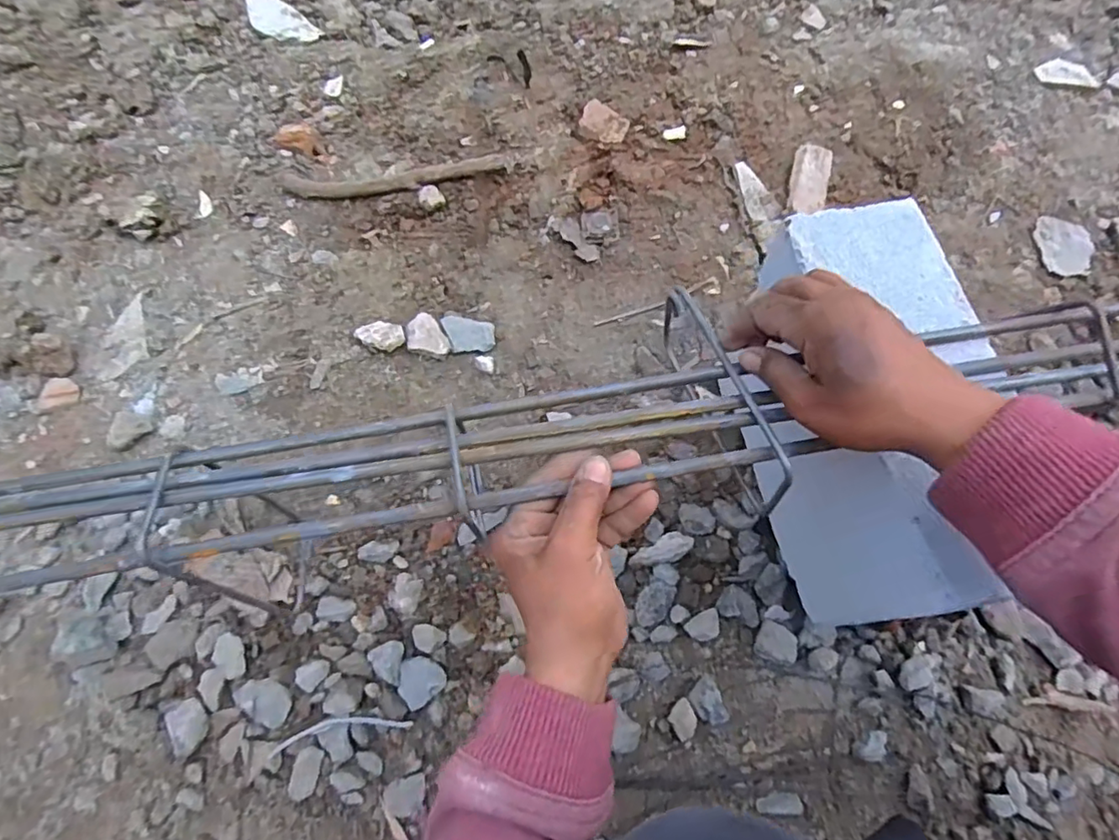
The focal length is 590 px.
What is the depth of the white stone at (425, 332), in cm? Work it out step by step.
Edge pixels: (406, 343), (450, 344)
True span ≈ 4.4 cm
Apparent span = sqrt((450 - 406)^2 + (344 - 343)^2) = 44 px
Distance from the camera = focal length * true span / apparent span = 590 * 4.4 / 44 = 59.0 cm
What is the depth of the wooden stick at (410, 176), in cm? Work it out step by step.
Edge pixels: (283, 189), (510, 168)
True span ≈ 24.3 cm
Apparent span = sqrt((510 - 283)^2 + (189 - 168)^2) = 228 px
Distance from the camera = focal length * true span / apparent span = 590 * 24.3 / 228 = 62.9 cm
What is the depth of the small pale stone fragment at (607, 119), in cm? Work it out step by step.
Edge pixels: (582, 111), (625, 137)
True span ≈ 5.6 cm
Apparent span = sqrt((625 - 582)^2 + (137 - 111)^2) = 50 px
Distance from the camera = focal length * true span / apparent span = 590 * 5.6 / 50 = 66.1 cm
